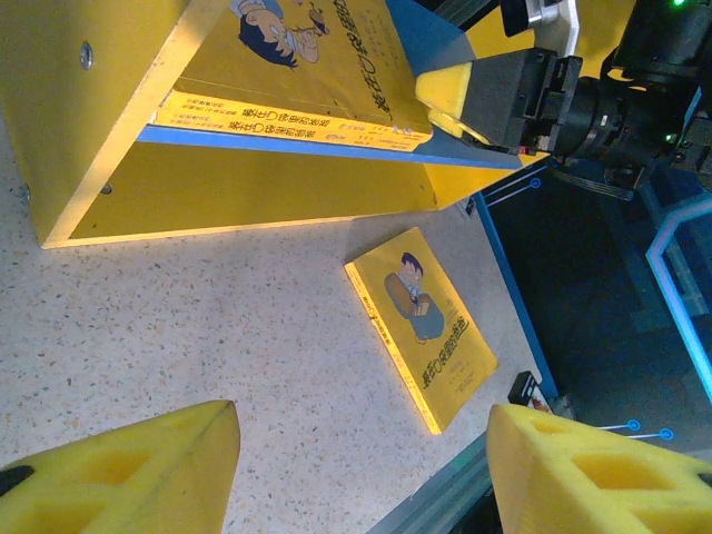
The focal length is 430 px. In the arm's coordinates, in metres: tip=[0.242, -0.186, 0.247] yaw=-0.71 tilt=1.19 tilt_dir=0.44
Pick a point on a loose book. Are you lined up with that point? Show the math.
Loose book: at (423, 323)
Where the gripper would land if lowered straight down: (62, 480)
Offset right in the image ≈ 0.312 m
Offset up in the image ≈ 0.184 m
Image right, in the arm's axes = (cos(yaw), sin(yaw)) = (cos(-0.71), sin(-0.71)) = (0.758, -0.652)
Image up, in the arm's axes = (-sin(yaw), cos(yaw)) = (0.652, 0.758)
Move = offset right * image right + offset up * image up = 0.312 * (0.758, -0.652) + 0.184 * (0.652, 0.758) = (0.356, -0.064) m
New position = tip + move = (0.242, -0.186) + (0.356, -0.064) = (0.598, -0.250) m
Distance to move = sqrt(0.356^2 + (-0.064)^2) = 0.362 m
Lined up (within 0.02 m)? 0.362 >= 0.02, so no
